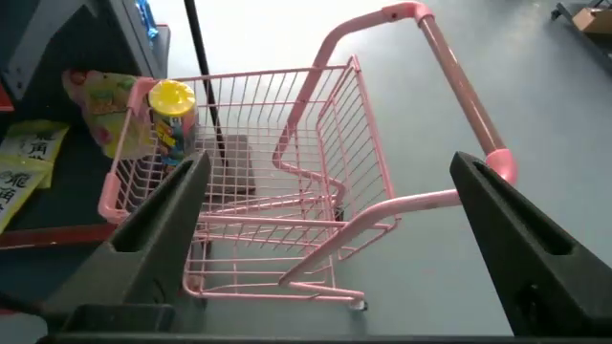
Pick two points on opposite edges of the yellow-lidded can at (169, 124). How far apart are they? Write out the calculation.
True size: about 6.9 cm
Endpoints: (155, 128), (195, 119)
Size in the image = sqrt((195 - 155)^2 + (128 - 119)^2) = 41 px
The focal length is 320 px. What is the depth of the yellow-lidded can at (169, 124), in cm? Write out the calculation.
Depth = focal length * true size / size in the image = 320 * 6.9 / 41 = 53.9 cm
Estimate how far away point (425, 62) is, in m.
2.000
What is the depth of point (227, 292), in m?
1.116
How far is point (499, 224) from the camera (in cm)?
8.9
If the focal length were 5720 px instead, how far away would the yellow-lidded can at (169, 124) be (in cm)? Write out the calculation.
Depth = focal length * true size / size in the image = 5720 * 6.9 / 41 = 962.6 cm
